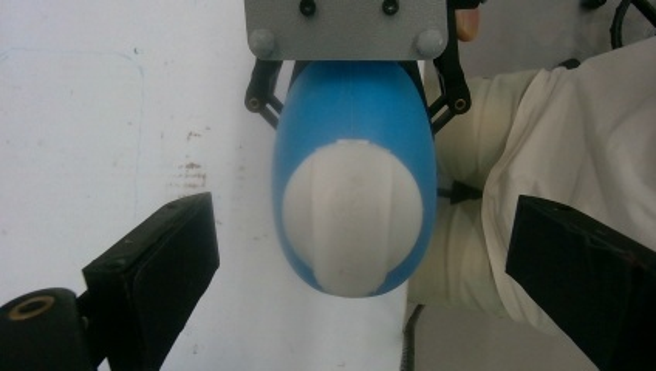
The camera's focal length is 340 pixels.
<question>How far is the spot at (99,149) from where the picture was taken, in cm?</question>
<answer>The spot at (99,149) appears at a camera distance of 37.1 centimeters.</answer>
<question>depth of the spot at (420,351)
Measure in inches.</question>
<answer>The distance from the camera to the spot at (420,351) is 42.1 inches.</answer>
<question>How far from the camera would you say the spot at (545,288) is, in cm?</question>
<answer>The spot at (545,288) sits 8.2 centimeters from the camera.</answer>
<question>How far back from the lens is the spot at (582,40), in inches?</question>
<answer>Along the camera's viewing axis, the spot at (582,40) is 45.3 inches out.</answer>
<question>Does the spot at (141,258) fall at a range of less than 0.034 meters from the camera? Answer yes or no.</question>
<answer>No.</answer>
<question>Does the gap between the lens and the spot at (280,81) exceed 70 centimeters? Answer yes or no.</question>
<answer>No.</answer>
